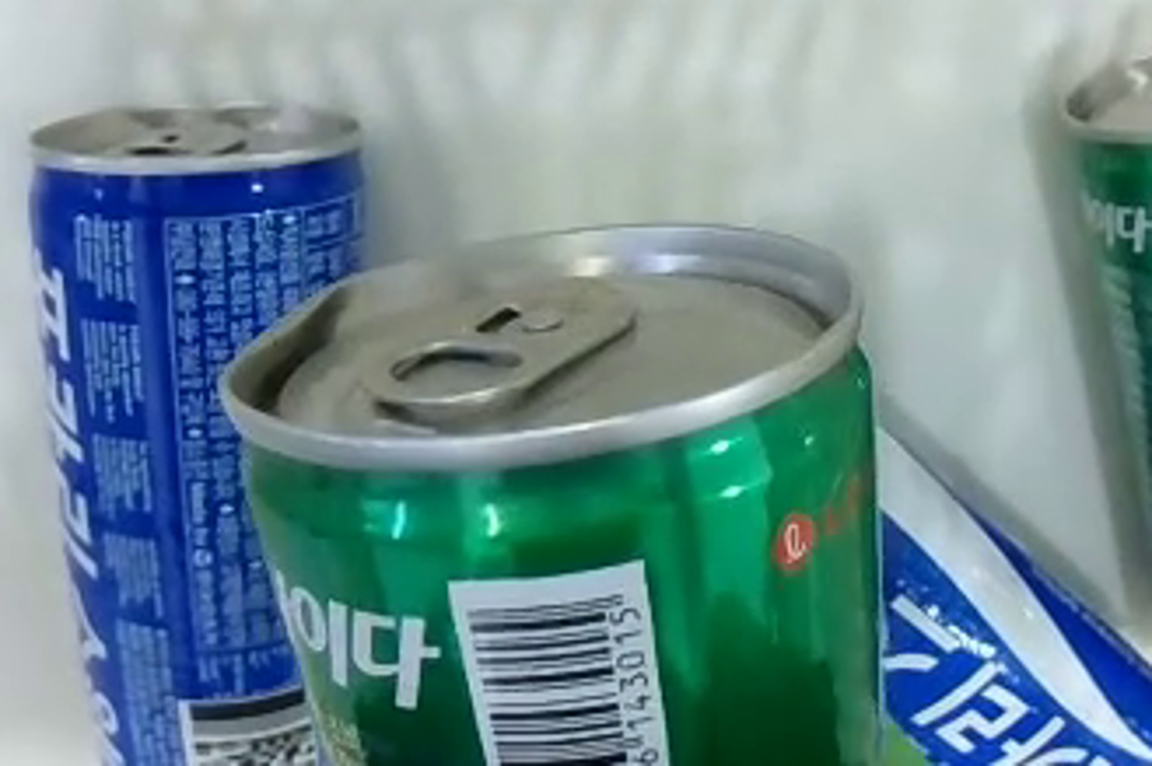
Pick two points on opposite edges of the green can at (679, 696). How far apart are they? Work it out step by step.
Actual span ≈ 4.9 cm
Edge pixels: (325, 744), (877, 670)
Apparent span = √((877 − 325)² + (744 − 670)²) = 557 px
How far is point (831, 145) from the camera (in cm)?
21.8
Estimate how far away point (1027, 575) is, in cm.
21.2
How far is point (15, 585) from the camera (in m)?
0.24
